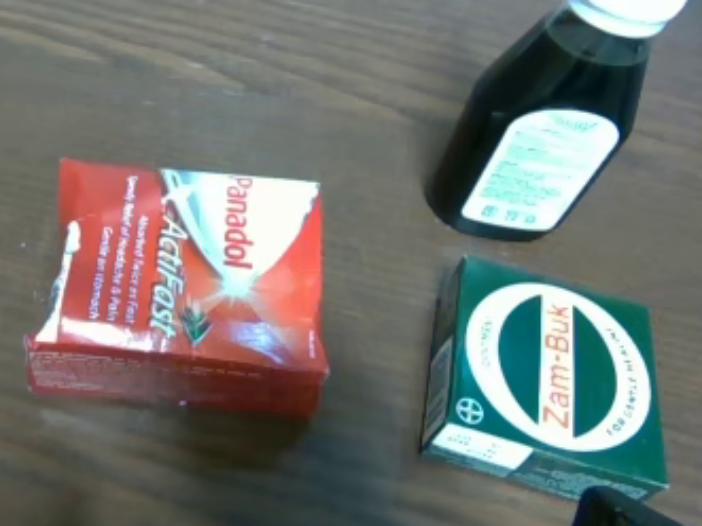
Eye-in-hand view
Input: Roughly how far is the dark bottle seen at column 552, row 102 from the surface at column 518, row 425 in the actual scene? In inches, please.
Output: Best guess: 3.8 inches.
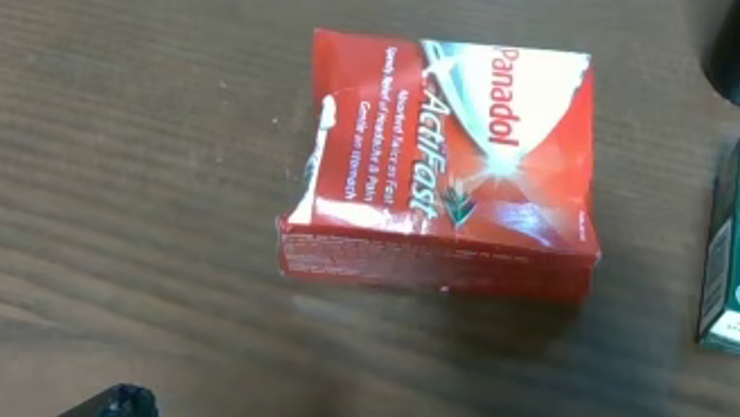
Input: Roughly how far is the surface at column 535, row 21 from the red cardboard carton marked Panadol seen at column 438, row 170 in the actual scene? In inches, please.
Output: Best guess: 4.0 inches.
